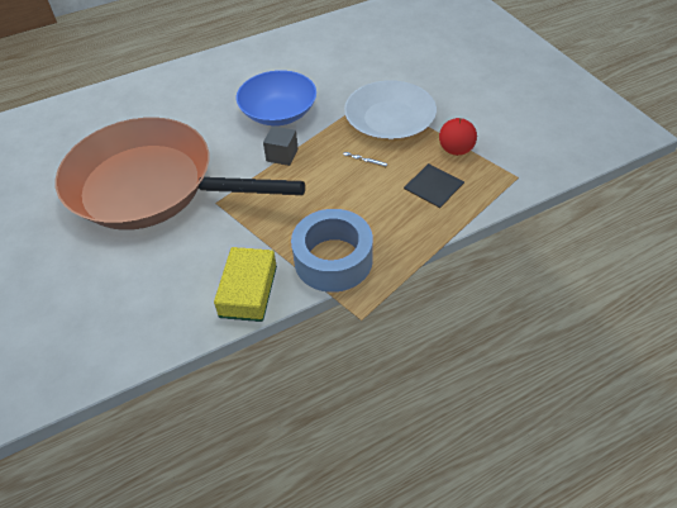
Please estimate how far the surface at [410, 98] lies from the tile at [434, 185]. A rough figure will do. ~22 centimetres
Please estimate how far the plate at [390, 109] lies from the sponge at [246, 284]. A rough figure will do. ~46 centimetres
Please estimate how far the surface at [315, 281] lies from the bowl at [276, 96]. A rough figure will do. ~44 centimetres
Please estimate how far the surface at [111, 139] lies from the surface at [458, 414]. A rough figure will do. ~116 centimetres
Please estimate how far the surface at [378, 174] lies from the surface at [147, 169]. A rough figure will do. ~39 centimetres
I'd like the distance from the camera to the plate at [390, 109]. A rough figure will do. ~113 centimetres
